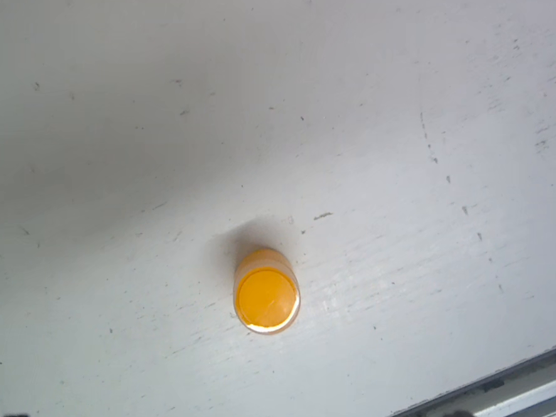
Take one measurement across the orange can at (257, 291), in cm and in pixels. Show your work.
Physical size: about 3.2 cm
Opposite edges: (233, 291), (299, 291)
Apparent size = 299 - 233 = 66 px
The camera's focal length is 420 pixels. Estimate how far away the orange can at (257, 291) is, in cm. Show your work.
Distance from the camera = focal length * physical size / apparent size = 420 * 3.2 / 66 = 20.4 cm
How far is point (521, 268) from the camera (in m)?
0.234
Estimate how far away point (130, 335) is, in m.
0.244
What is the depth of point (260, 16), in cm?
22.5
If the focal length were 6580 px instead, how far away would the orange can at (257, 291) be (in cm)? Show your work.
Distance from the camera = focal length * physical size / apparent size = 6580 * 3.2 / 66 = 319.0 cm
